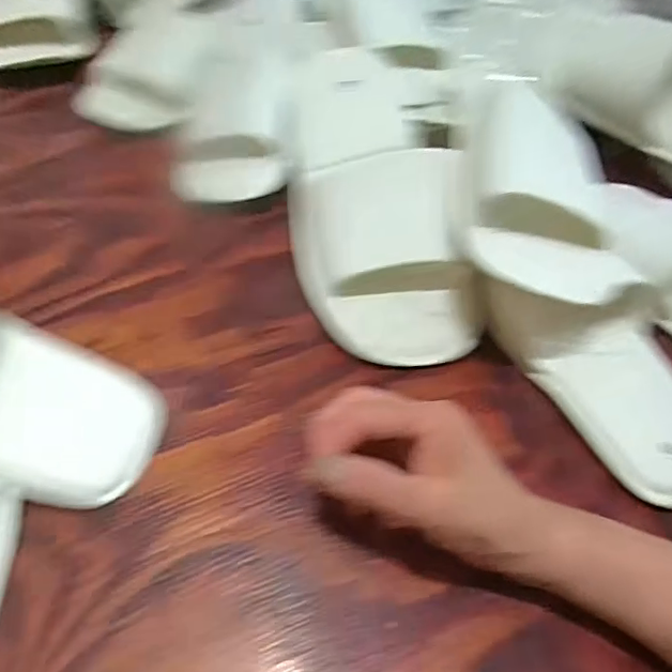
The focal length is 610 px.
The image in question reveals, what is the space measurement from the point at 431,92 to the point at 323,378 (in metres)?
0.248

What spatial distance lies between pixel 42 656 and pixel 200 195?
1.078 ft

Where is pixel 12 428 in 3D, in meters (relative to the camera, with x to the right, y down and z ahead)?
(-0.184, 0.053, 0.346)

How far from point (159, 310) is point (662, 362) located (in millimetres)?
341

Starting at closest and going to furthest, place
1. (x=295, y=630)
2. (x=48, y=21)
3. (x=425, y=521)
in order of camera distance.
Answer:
1. (x=425, y=521)
2. (x=295, y=630)
3. (x=48, y=21)

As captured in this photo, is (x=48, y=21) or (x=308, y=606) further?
(x=48, y=21)

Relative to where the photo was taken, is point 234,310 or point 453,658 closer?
point 453,658

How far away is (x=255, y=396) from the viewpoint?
0.393 metres

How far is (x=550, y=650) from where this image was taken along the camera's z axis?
30.8cm

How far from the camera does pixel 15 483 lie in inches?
13.47

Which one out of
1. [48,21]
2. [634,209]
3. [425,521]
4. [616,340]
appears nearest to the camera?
[425,521]

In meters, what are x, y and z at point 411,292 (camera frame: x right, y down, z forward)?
(0.051, -0.029, 0.414)

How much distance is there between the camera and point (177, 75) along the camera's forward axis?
1.793 feet

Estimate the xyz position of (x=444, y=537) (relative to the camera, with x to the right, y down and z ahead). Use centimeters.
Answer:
(5.0, 9.3, 28.2)

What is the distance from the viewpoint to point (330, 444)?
302mm

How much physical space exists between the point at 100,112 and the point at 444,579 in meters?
0.471

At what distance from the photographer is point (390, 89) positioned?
1.590 feet

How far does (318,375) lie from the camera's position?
0.404m

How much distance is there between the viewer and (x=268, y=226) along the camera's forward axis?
1.528 ft

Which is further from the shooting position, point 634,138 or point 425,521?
point 634,138

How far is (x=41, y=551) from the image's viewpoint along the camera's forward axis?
1.083ft

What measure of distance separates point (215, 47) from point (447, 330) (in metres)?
0.346
